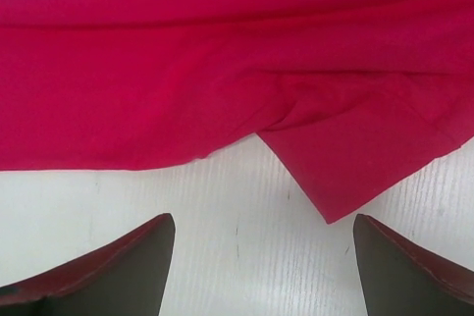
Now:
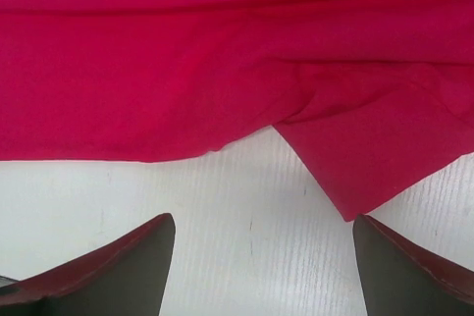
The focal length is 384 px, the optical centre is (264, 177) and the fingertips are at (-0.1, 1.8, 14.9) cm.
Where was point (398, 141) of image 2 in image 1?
[376, 146]
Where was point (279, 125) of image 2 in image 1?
[262, 132]
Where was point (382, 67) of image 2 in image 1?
[359, 77]
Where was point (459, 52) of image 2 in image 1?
[430, 62]
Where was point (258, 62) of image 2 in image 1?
[242, 73]
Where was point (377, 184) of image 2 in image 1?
[356, 188]
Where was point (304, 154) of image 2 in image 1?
[287, 160]
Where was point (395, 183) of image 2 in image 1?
[373, 185]
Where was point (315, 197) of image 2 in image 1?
[298, 201]
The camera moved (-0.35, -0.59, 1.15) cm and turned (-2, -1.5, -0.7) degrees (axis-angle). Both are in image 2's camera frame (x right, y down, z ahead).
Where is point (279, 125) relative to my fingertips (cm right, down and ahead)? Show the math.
In image 1: (262, 132)
Lens distortion: small
With the camera's turn undone = (262, 132) rotated by (2, 1.5, 0.7) degrees = (273, 118)
Disparity in y = 118 − 125 = -7 px, too small to triangulate
Depth ≈ 25.6 cm
Right of the camera = (x − centre x) × depth ÷ focal length = (279 − 264) × 25.6 ÷ 384 = 1.0 cm
Down from the camera = (y − centre y) × depth ÷ focal length = (125 − 177) × 25.6 ÷ 384 = -3.5 cm
Offset = (right, down, depth) − fingertips = (1.0, -3.5, 25.6) − (-0.1, 1.8, 14.9) = (1.1, -5.3, 10.7) cm
Between the fingers? no
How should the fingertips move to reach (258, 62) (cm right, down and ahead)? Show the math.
In image 1: (242, 73)
Lens distortion: small
With the camera's turn undone = (242, 73) rotated by (2, 1.5, 0.7) degrees = (253, 58)
Disparity in x = 253 − 258 = -5 px, too small to triangulate
Depth ≈ 24.4 cm
Right of the camera = (x − centre x) × depth ÷ focal length = (258 − 264) × 24.4 ÷ 384 = -0.4 cm
Down from the camera = (y − centre y) × depth ÷ focal length = (62 − 177) × 24.4 ÷ 384 = -7.3 cm
Offset = (right, down, depth) − fingertips = (-0.4, -7.3, 24.4) − (-0.1, 1.8, 14.9) = (-0.3, -9.1, 9.5) cm
Between the fingers? no
